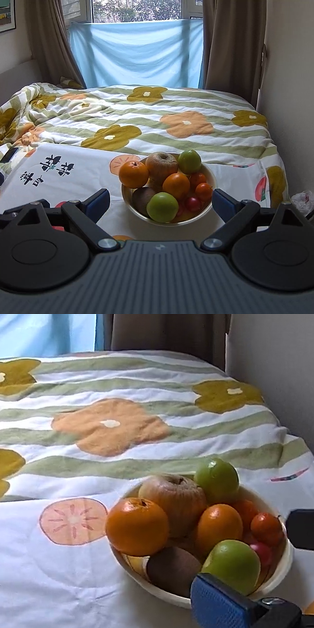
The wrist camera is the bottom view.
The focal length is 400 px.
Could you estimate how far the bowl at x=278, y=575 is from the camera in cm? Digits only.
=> 37.2
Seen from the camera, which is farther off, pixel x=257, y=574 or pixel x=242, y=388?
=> pixel x=242, y=388
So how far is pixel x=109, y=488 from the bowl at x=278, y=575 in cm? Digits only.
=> 48.5
